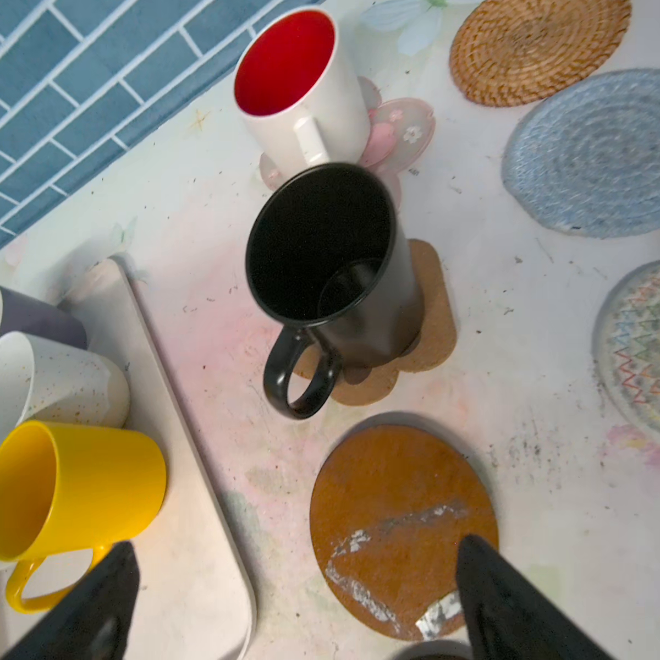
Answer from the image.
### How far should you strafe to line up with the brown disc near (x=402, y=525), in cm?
6.6 cm right.

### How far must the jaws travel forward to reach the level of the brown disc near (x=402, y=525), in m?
0.089 m.

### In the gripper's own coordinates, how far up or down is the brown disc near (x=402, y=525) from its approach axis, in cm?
10.0 cm down.

